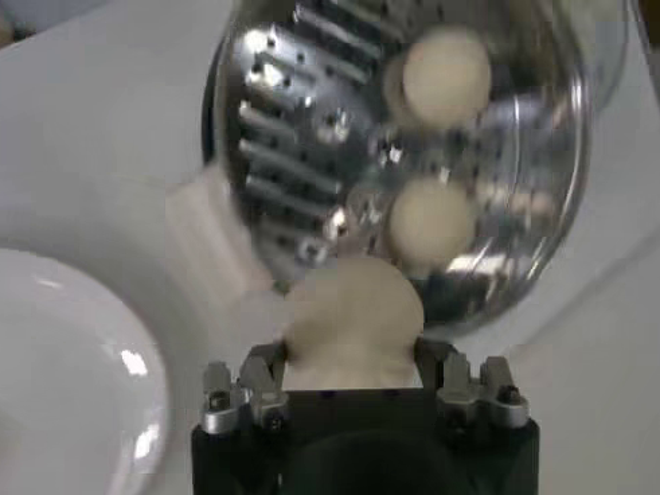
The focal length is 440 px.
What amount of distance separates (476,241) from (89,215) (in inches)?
14.62

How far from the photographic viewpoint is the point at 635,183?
68.9 cm

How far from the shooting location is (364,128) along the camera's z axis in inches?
14.49

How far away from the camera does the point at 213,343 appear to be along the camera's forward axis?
48.5cm

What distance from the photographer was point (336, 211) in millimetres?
365

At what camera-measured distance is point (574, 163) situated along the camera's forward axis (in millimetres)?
370

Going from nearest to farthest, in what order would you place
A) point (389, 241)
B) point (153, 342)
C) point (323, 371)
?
1. point (323, 371)
2. point (389, 241)
3. point (153, 342)

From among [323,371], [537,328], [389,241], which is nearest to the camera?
[323,371]

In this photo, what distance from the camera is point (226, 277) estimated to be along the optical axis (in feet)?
0.961

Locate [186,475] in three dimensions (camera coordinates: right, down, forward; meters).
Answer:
(-0.159, 0.252, 0.487)

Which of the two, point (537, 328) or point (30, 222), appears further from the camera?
point (537, 328)

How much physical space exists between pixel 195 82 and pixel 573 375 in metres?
0.670

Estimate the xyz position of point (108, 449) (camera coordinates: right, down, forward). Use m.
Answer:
(-0.226, 0.206, 0.449)

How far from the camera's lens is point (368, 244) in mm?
376

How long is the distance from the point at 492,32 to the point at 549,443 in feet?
1.949

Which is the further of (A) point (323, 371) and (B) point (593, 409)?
(B) point (593, 409)

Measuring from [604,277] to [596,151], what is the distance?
19.6cm

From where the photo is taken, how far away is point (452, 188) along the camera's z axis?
0.350 m

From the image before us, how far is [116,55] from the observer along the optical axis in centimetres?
43.3

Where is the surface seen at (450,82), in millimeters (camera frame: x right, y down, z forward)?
(95, -129, 346)

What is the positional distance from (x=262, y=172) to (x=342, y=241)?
8.5cm

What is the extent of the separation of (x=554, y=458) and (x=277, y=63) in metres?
0.690

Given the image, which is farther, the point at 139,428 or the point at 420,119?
the point at 139,428
